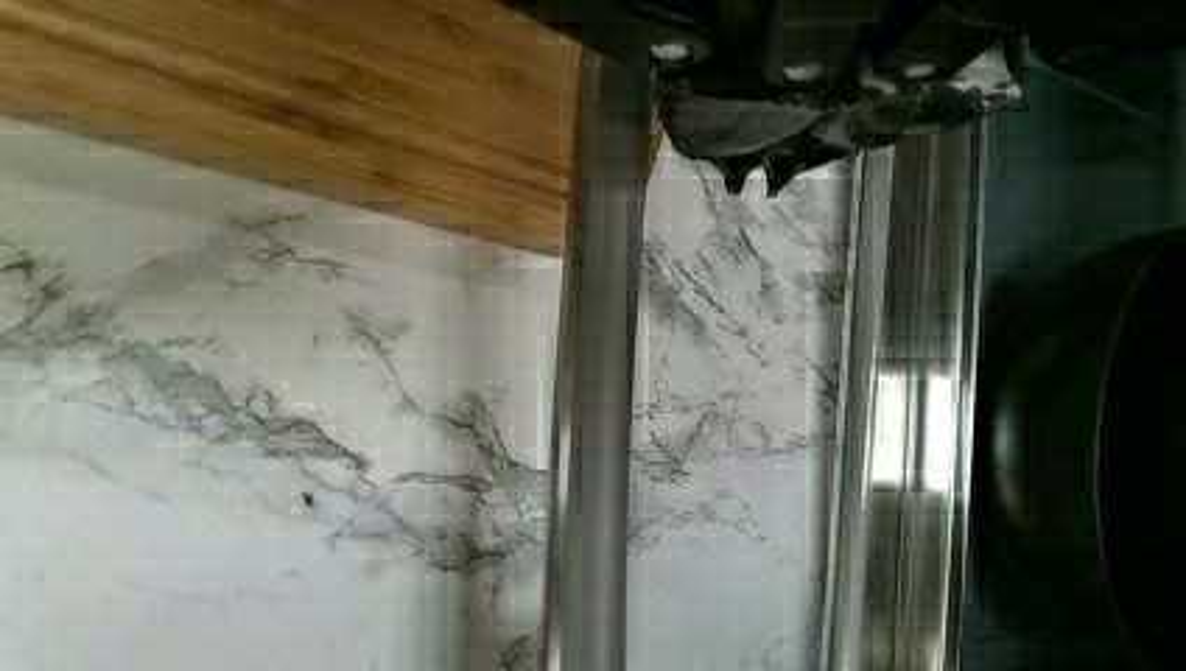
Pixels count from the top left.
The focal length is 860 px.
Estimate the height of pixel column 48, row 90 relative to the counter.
Its height is 2 centimeters.
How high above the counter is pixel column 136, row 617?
Its height is 0 centimeters.
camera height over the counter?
It's 25 centimeters up.
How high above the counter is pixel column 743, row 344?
It's 0 centimeters up.
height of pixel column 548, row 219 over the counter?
It's 2 centimeters up.
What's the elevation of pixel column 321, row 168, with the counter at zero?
Its height is 2 centimeters.
